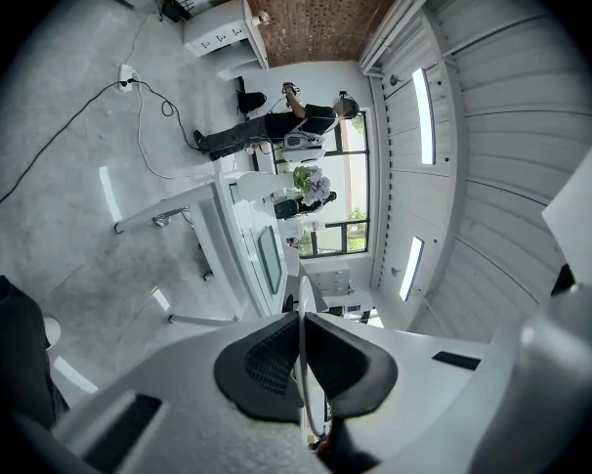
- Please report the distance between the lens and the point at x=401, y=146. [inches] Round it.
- The depth is 86 inches.
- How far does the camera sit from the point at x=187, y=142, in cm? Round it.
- The point at x=187, y=142 sits about 112 centimeters away.
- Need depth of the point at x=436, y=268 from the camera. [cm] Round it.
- 155 centimeters from the camera.
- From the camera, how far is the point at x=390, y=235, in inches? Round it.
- Approximately 127 inches.
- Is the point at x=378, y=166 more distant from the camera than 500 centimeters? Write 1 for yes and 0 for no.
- 0
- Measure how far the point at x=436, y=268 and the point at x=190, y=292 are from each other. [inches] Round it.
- Around 113 inches, point to point.
